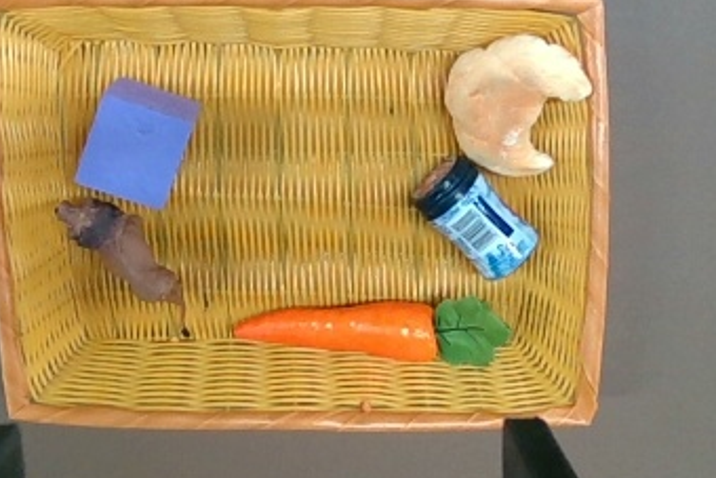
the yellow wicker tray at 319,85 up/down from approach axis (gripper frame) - Up: 4.8cm.
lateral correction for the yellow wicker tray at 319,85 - Right.
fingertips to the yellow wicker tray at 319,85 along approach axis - 41.4cm.
